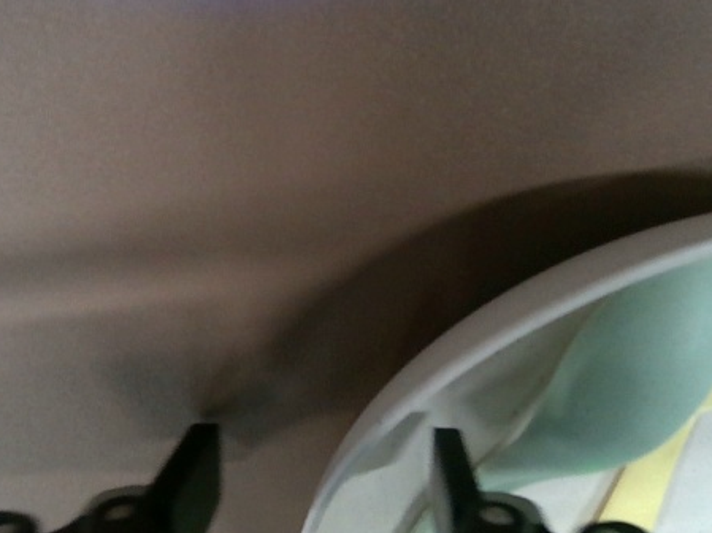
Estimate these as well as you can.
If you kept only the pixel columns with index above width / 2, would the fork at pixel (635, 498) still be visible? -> yes
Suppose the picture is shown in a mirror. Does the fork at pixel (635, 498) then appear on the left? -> yes
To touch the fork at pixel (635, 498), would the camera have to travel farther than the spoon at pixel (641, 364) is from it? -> yes
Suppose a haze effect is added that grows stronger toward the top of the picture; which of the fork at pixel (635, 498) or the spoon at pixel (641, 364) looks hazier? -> the spoon
